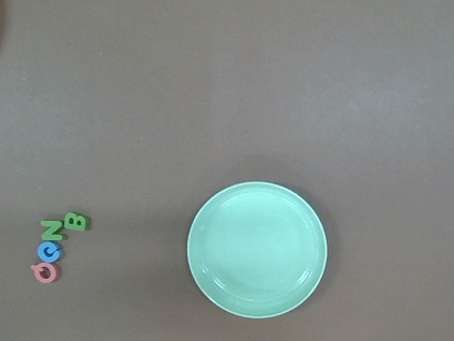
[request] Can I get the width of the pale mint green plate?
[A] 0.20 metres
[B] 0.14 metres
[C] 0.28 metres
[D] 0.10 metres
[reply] A
